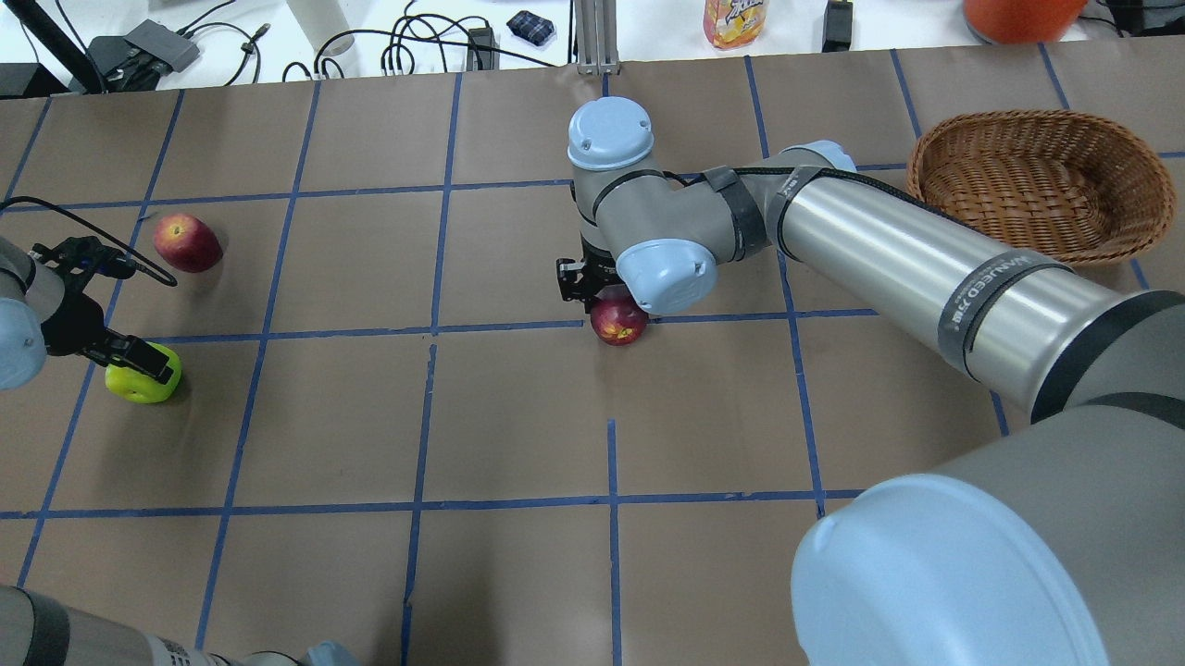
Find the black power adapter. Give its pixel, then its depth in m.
(837, 35), 1.154 m
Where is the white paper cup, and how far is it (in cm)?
(321, 20), 116.7 cm
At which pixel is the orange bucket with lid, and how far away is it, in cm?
(1001, 21), 110.5 cm
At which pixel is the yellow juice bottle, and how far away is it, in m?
(728, 24), 1.146 m
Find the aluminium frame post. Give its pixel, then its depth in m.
(597, 50), 1.026 m
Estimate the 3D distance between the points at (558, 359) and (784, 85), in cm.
58.5
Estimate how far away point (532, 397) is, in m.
0.844
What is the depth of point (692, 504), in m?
0.775
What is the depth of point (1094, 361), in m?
0.287
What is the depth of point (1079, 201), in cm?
90.4
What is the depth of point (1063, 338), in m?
0.309
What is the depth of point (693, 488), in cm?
78.5
